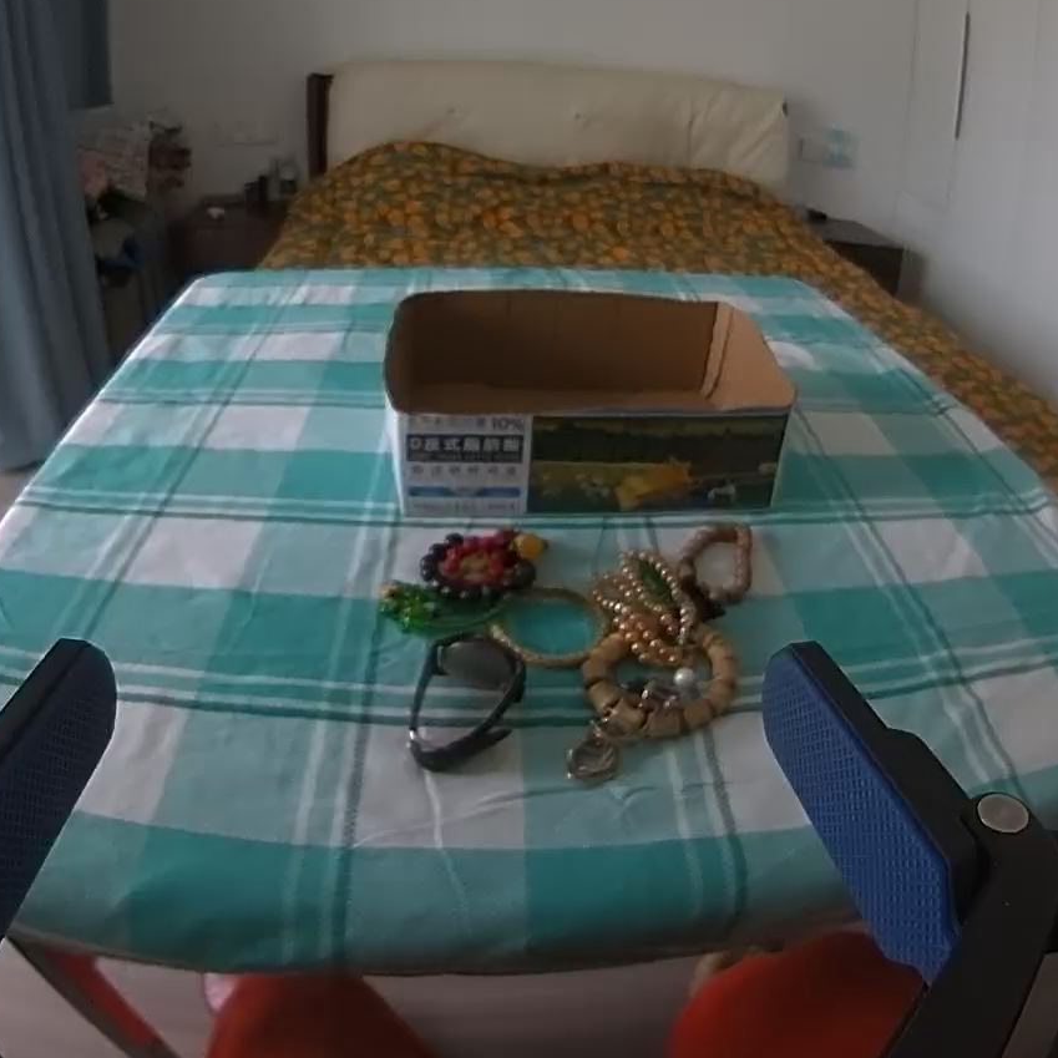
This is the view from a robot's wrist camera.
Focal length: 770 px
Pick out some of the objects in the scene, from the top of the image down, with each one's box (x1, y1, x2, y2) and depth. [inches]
1. dark wooden nightstand: [171, 196, 285, 280]; 104.7 in
2. dark wooden nightstand: [806, 218, 905, 294]; 100.2 in
3. open cardboard box: [384, 290, 795, 518]; 26.6 in
4. wooden bead bracelet: [567, 627, 739, 783]; 14.2 in

